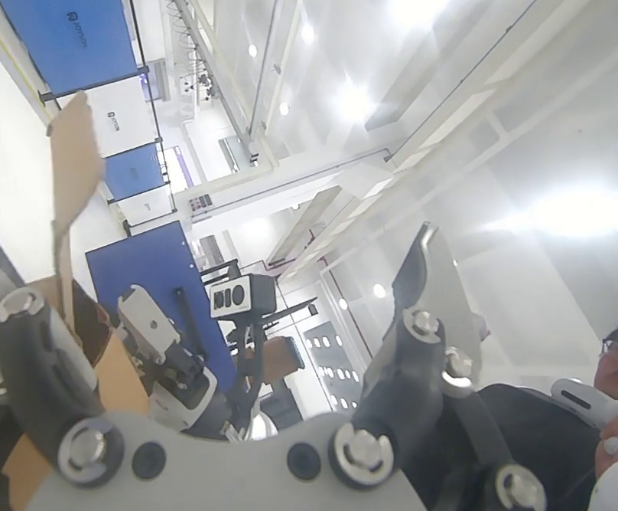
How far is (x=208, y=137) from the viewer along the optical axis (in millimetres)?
6594

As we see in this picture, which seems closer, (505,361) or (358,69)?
(358,69)

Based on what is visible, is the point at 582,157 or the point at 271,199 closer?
the point at 582,157

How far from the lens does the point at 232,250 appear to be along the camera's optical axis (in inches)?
289.40

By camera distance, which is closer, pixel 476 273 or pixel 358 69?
pixel 358 69

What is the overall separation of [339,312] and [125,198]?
16.234 feet

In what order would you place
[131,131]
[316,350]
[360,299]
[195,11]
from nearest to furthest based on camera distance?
[131,131]
[195,11]
[316,350]
[360,299]

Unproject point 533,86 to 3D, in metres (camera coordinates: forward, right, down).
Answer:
(4.708, 2.736, -2.055)

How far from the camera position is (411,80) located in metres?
5.112

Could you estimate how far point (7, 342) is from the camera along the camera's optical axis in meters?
0.067

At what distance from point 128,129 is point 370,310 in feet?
19.344

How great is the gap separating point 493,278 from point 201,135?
536.6cm

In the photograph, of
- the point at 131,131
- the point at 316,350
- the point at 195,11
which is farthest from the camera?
the point at 316,350

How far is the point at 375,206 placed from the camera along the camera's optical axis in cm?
743.4

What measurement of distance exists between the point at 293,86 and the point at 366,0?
1.918 metres

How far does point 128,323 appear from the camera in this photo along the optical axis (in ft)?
0.725

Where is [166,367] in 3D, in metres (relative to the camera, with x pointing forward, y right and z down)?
(0.242, -0.095, 0.076)

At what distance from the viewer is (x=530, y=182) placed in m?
5.161

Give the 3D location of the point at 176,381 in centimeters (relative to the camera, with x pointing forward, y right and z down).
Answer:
(24.9, -9.0, 8.7)

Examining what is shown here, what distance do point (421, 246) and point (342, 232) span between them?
26.476 feet

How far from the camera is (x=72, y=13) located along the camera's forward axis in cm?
245.7

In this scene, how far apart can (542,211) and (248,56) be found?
4.991 m

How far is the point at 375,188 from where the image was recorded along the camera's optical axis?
21.693 feet
